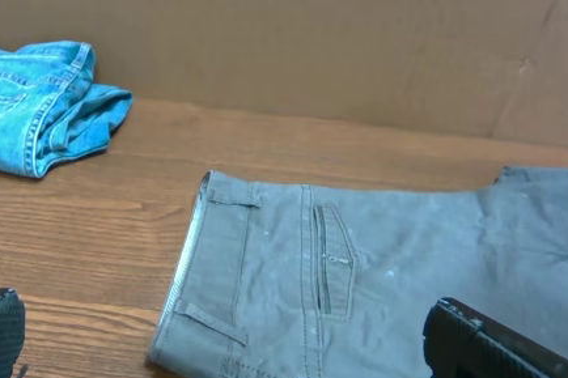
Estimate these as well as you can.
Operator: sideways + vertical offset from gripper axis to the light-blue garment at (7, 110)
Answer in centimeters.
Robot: left: 23 cm / down: 7 cm
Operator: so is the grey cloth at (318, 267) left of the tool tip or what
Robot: no
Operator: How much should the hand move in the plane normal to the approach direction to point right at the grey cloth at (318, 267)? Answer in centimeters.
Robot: right: 7 cm / down: 15 cm
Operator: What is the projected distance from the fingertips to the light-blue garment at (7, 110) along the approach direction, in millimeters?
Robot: about 352 mm
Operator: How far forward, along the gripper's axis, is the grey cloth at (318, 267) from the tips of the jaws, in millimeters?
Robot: about 200 mm
